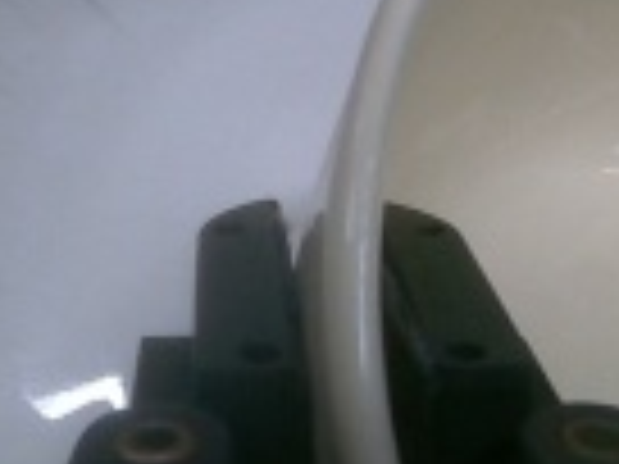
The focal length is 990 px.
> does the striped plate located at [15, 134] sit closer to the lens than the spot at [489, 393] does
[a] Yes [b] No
[b]
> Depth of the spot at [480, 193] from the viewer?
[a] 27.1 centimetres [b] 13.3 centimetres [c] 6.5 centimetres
[b]
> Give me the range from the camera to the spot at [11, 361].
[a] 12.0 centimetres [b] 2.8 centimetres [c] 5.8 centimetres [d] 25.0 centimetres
[a]
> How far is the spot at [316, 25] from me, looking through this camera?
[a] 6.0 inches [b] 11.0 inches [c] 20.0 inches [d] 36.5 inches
[a]
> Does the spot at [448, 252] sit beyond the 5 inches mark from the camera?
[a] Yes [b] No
[b]
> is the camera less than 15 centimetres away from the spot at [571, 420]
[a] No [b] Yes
[b]
